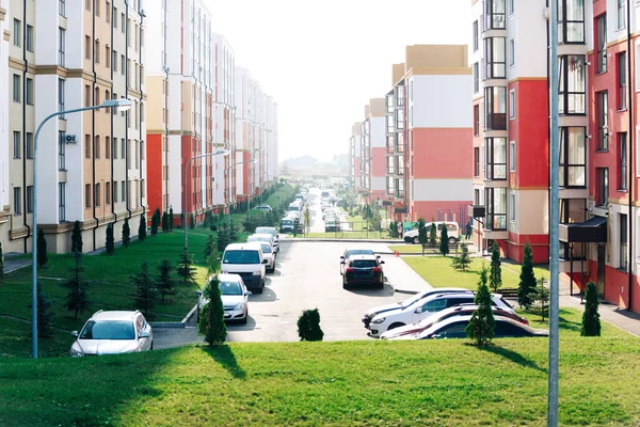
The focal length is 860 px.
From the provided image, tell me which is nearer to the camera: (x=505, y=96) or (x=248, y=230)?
(x=505, y=96)

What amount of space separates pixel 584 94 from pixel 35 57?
24.6 m

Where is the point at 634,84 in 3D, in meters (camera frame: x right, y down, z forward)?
(10.02, -4.10, 27.50)

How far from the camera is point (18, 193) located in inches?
1505

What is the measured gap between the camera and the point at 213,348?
17.5 m

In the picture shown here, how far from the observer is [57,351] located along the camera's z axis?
71.9ft

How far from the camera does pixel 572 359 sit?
16891 mm

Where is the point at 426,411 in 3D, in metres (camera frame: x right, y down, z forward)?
(1.73, 3.22, 14.03)

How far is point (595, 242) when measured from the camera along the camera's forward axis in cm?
3123

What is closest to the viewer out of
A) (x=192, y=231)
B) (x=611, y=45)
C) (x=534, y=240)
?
(x=611, y=45)

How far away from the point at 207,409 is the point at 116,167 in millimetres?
38844

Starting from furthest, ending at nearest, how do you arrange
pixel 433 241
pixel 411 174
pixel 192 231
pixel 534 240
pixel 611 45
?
pixel 411 174 > pixel 192 231 > pixel 433 241 > pixel 534 240 > pixel 611 45

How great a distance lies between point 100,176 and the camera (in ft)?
155

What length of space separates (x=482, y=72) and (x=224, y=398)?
3630cm

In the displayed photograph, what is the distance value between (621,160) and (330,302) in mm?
11508

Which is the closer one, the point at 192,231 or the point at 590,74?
the point at 590,74

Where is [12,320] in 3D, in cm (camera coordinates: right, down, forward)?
(-854, 298, 2394)

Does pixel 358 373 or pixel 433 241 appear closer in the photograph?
pixel 358 373

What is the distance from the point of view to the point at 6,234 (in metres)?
36.3

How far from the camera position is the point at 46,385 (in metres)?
14.8

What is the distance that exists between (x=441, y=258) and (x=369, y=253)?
10893mm

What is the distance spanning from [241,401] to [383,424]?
240 cm

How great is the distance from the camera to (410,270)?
141ft
